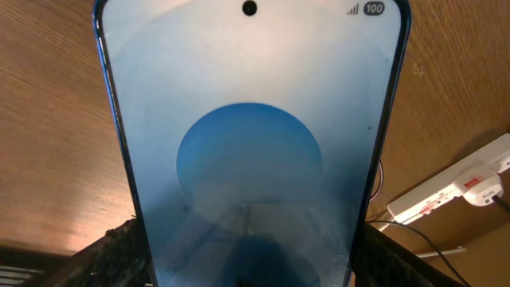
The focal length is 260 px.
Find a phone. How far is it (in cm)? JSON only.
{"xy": [252, 80], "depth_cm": 6.8}
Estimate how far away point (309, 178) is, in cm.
7.8
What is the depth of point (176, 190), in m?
0.08
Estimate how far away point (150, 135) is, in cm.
7.5
